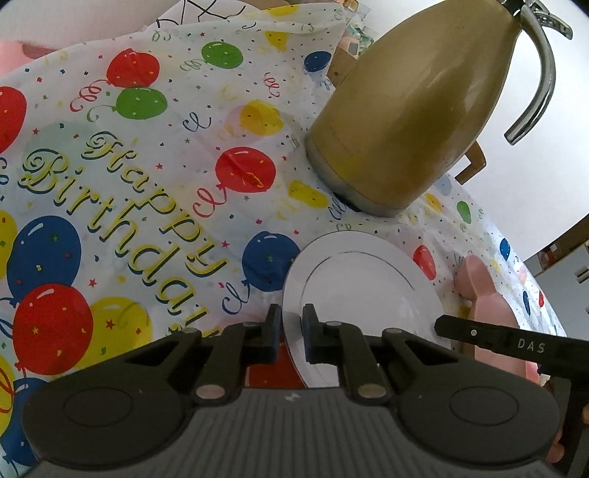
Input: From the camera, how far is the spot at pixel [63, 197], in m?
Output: 0.113
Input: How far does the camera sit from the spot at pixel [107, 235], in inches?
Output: 4.9
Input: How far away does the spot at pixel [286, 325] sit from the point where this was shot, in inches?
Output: 6.1
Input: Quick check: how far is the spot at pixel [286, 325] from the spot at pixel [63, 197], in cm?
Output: 15.1
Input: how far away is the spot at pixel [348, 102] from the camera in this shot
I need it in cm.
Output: 21.6
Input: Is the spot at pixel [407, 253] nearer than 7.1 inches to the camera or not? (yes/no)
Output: no
